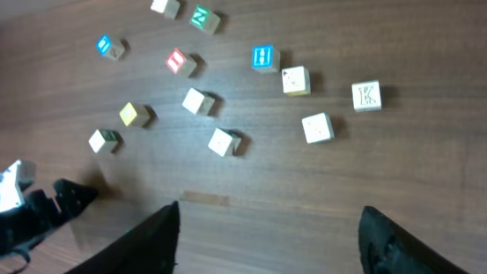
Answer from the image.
Would a robot that believes the small wooden cube at [296, 83] is further left than the yellow cube at [136, 116] in this view be mistaken? -> yes
For someone standing behind the camera and looking the same way, is the yellow cube at [136, 116] to their left or right? -> left
